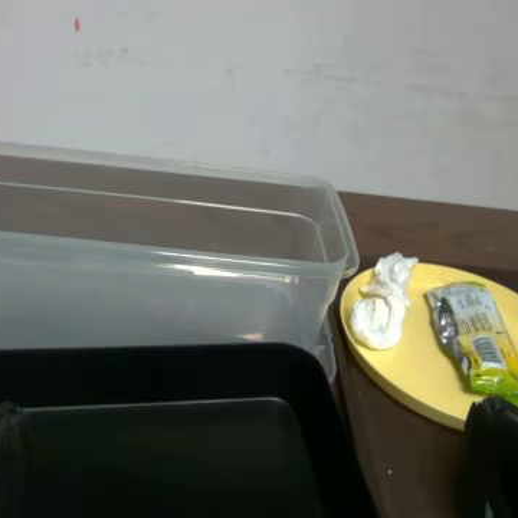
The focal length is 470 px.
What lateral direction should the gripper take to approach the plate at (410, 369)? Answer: Right.
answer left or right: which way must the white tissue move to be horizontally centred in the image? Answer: Left.
